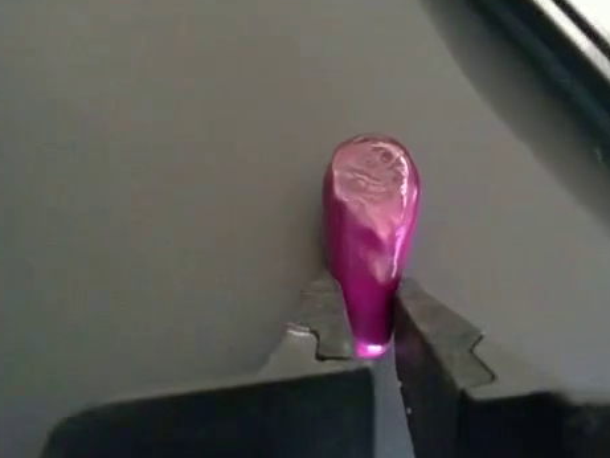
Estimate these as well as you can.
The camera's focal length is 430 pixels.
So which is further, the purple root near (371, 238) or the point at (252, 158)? the point at (252, 158)
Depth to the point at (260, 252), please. approx. 124 mm
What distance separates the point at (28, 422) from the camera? approx. 104 mm
